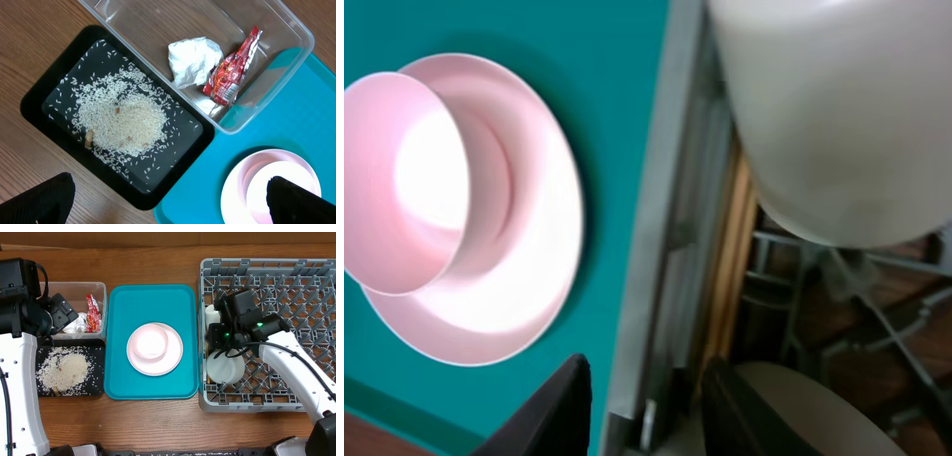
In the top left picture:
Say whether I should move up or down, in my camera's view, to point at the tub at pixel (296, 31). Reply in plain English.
In the wrist camera frame, the gripper points at the tub at pixel (296, 31) by going up.
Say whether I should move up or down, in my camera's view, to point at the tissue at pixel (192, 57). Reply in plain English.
In the wrist camera frame, the gripper points at the tissue at pixel (192, 57) by going up.
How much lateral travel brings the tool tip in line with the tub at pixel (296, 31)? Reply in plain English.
The left/right displacement of the tub at pixel (296, 31) relative to the tool tip is 171 millimeters right.
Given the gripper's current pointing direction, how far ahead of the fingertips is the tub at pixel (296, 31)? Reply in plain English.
Along the gripper's pointing direction, the tub at pixel (296, 31) lies ahead of the fingertips by 227 millimeters.
